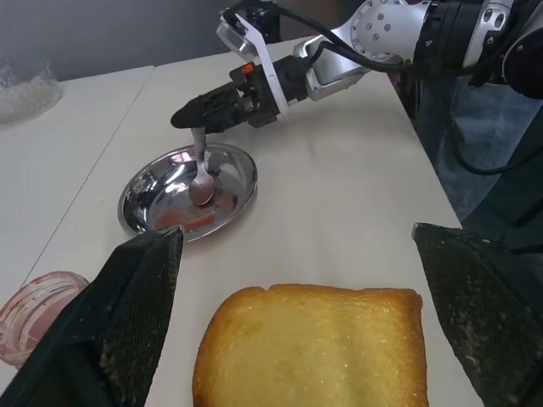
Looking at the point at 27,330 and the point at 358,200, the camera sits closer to the point at 27,330.
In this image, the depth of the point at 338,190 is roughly 12.4 in.
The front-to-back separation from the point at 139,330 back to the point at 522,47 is 6.8 in.
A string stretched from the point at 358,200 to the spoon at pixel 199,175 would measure 6.5 in.
